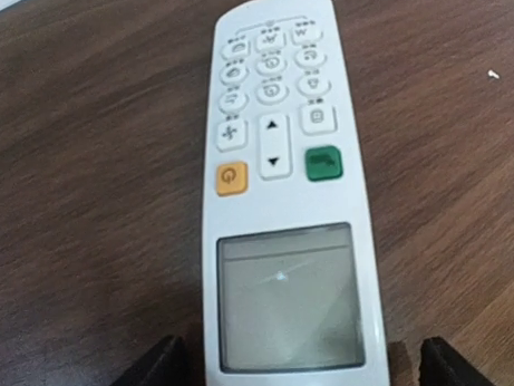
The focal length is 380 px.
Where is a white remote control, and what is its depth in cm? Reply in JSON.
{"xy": [293, 326], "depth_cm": 8.3}
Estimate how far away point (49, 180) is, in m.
0.113
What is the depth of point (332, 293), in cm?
8.6
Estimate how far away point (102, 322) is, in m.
0.096
